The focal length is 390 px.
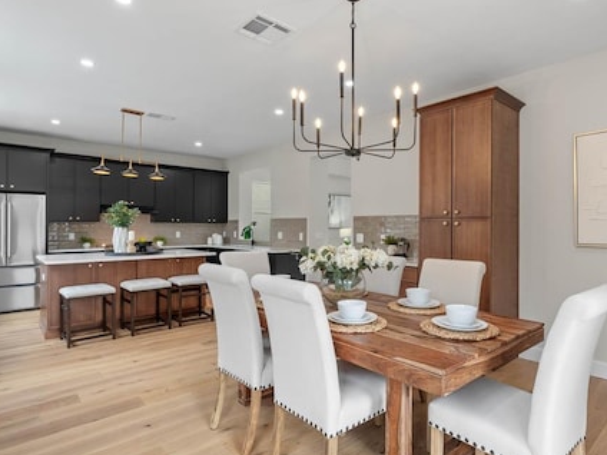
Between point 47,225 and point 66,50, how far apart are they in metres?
3.89

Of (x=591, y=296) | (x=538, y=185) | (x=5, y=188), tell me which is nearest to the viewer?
(x=591, y=296)

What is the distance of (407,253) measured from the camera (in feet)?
15.0

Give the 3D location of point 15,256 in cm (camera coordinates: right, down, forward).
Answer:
(-390, 40, 573)

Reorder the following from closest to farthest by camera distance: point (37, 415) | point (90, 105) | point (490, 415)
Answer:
1. point (490, 415)
2. point (37, 415)
3. point (90, 105)

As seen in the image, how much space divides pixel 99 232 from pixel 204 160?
237 centimetres

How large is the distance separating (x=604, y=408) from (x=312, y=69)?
3542mm

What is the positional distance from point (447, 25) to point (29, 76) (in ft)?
12.7

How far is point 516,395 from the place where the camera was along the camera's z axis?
1.73 m

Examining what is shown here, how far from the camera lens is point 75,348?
164 inches

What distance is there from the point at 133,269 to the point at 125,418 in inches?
104

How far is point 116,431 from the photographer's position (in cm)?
249

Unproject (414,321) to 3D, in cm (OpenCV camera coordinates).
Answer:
(61, 51, 209)

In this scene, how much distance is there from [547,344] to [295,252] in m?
4.97

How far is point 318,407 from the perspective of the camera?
171 centimetres

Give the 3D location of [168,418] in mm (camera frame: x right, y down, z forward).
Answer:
(-861, 1238, 2624)

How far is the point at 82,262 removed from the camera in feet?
15.0

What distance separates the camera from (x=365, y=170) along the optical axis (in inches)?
204

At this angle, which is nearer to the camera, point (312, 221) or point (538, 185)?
point (538, 185)

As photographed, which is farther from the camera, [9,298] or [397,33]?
[9,298]

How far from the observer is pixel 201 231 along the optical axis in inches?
324

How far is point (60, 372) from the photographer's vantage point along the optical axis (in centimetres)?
350

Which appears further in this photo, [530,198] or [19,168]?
[19,168]
